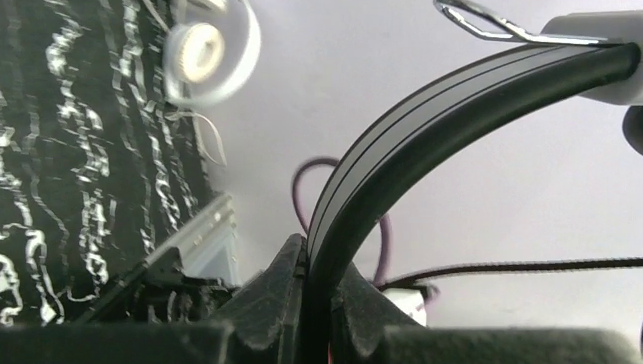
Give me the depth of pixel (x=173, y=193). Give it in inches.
approximately 25.5 inches
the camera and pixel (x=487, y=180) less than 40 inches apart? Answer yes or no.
yes
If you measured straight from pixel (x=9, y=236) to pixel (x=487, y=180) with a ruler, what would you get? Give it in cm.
approximately 62.1 centimetres
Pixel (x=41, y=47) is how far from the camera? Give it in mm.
approximately 427 millimetres
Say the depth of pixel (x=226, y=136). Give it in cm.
approximately 75.7 centimetres
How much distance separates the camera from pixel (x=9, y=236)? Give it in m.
approximately 0.392 metres
